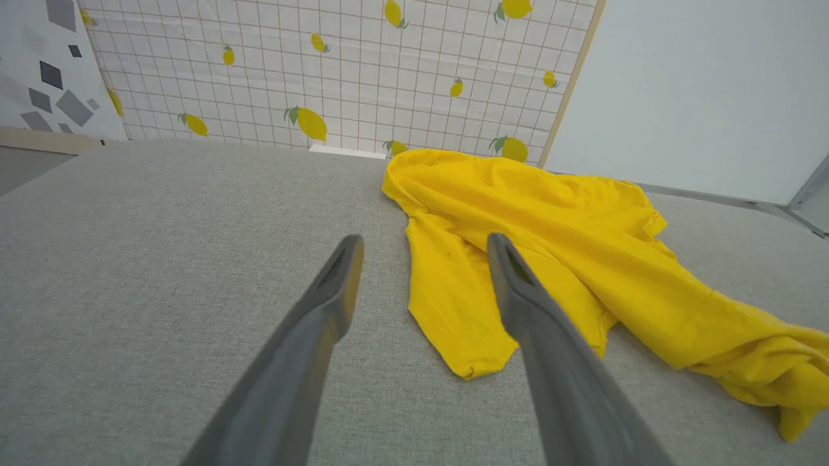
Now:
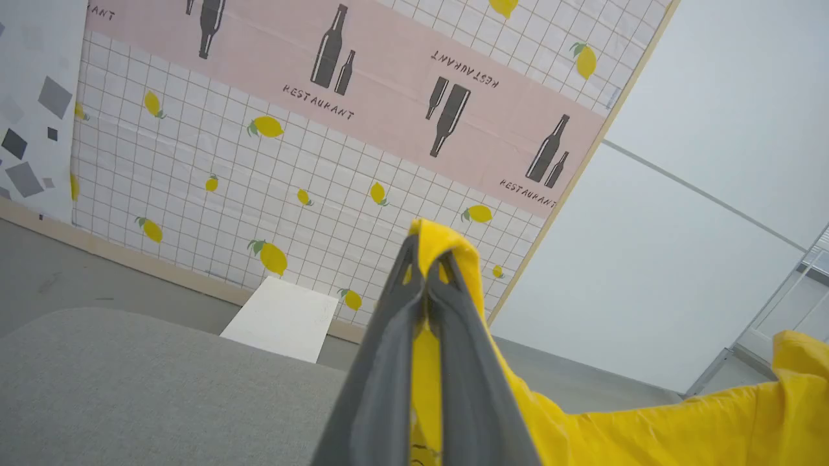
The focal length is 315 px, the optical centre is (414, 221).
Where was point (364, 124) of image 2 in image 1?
out of view
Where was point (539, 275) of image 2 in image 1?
[602, 88]
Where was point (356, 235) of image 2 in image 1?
[384, 75]
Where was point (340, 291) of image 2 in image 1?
[385, 145]
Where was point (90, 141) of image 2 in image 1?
[109, 47]
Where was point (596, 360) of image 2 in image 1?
[680, 181]
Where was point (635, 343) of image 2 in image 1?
[727, 152]
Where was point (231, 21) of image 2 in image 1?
out of view
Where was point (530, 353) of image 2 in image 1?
hidden
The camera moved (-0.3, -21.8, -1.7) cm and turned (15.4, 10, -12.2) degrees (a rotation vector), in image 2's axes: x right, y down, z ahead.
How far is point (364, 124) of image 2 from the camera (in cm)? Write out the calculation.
Same point in image 1: out of view, so can't triangulate
Estimated depth ≈ 77.9 cm
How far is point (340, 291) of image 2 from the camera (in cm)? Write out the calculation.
Same point in image 1: (385, 145)
Lens distortion: small
With the camera's turn undone = (385, 145) rotated by (-15.4, -10, 12.2) degrees = (338, 220)
Shift in y = 220 − 291 = -71 px
Pixels from centre = 220 − 221 = -1 px
Depth = (focal length × move down − pixels from centre × move ahead) / shift = (315 × (-21.8) − (-1) × (-1.7)) / (-71) = (-6867 − 1.7) / (-71) = -6868.7 / (-71) = 96.7 cm
